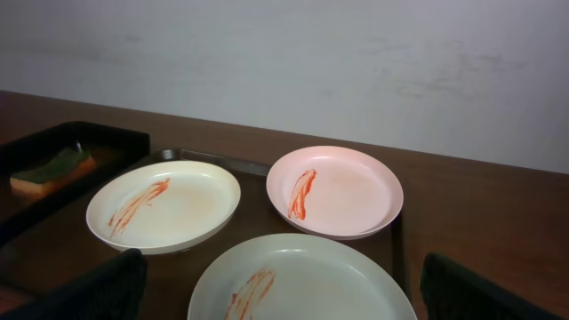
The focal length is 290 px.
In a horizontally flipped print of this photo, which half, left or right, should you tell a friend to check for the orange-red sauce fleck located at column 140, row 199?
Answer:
right
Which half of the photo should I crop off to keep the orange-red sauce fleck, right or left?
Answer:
right
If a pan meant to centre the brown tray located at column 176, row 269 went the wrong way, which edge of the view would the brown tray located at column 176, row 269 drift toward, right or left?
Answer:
left
